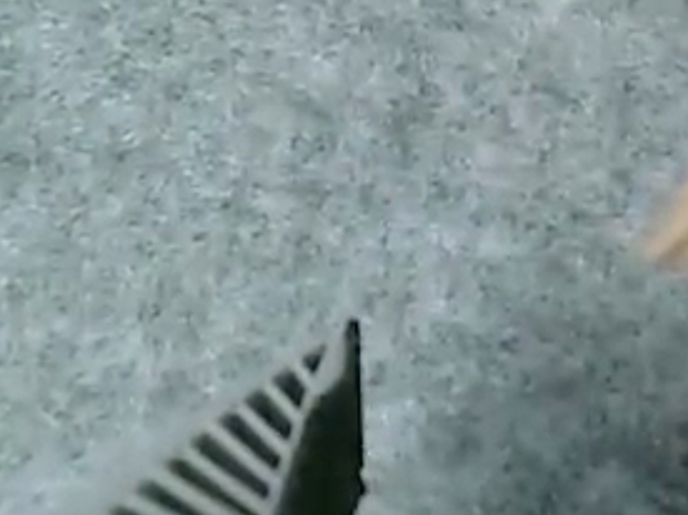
(1) Can you tell me which is farther away, the spot at pixel (51,3) or the spot at pixel (609,341)?
A) the spot at pixel (609,341)
B) the spot at pixel (51,3)
Solution: B)
(2) Estimate the camera's range to the spot at pixel (466,51).
A) 17.5 cm
B) 25.5 cm
Solution: A)
(3) Compute the depth of the spot at pixel (308,96) in camera coordinates.
A) 12.5 cm
B) 17.8 cm
Solution: B)
(4) What's the camera depth reading for the spot at pixel (1,253)?
A) 18.0 cm
B) 11.4 cm
Solution: A)
(5) At what distance from the camera does the spot at pixel (236,81) appear?
A) 34.7 cm
B) 18.0 cm
Solution: B)
(6) Report the depth value at the spot at pixel (349,221).
A) 124.1 cm
B) 17.2 cm
C) 64.3 cm
D) 33.3 cm
Solution: B)
